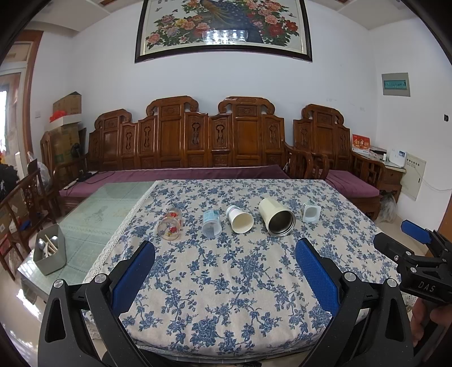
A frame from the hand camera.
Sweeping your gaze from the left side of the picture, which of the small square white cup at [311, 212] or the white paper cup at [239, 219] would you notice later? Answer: the small square white cup
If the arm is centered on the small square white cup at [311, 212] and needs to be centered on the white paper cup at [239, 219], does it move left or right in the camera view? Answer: left
